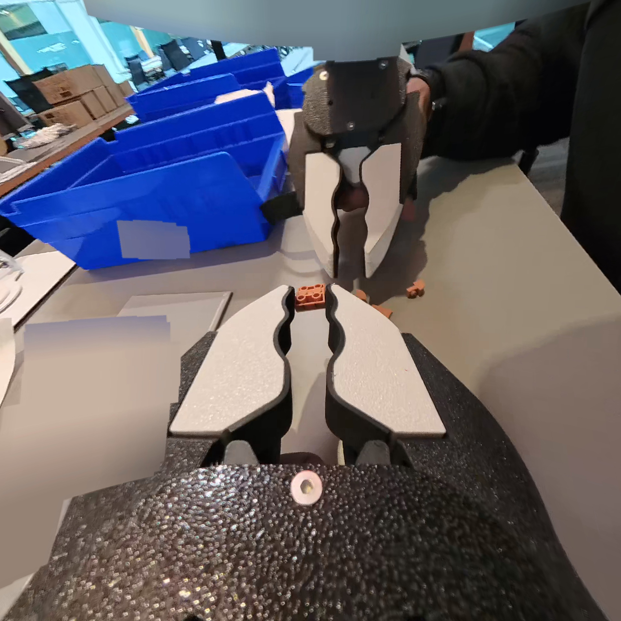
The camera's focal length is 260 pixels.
**Question:** Check: point <283, 339> nearer than 6 in to camera?
A. No B. Yes
**Answer:** B. Yes

**Question:** For this image, determine the depth of point <586, 231>.
A. 2 in B. 9 in C. 4 in D. 18 in
**Answer:** B. 9 in

**Question:** Report the depth value at point <81, 251>.
A. 7 in B. 13 in C. 4 in D. 24 in
**Answer:** B. 13 in

**Question:** Which object has the greater depth, point <16, 206> or point <368, 602>?
A. point <16, 206> B. point <368, 602>
**Answer:** A. point <16, 206>

**Question:** For this image, determine the depth of point <548, 143>.
A. 70 in B. 12 in C. 39 in D. 22 in
**Answer:** B. 12 in

**Question:** How far does the camera sit from point <116, 70>?
A. 188 in B. 279 in
**Answer:** A. 188 in

